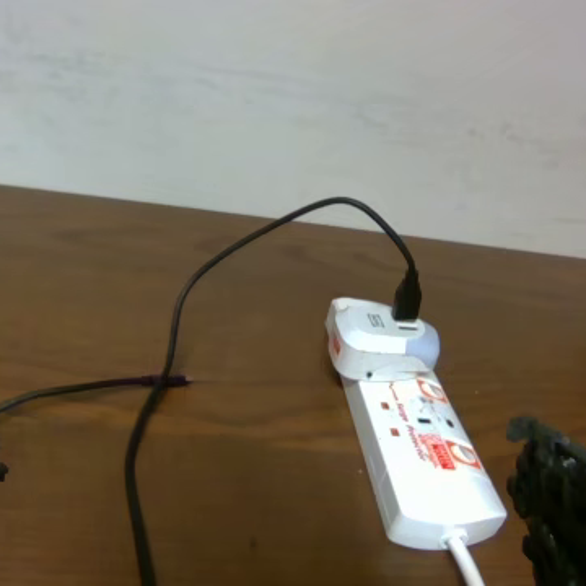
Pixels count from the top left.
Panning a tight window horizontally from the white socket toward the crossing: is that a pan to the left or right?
Left
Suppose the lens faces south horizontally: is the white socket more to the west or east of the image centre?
West
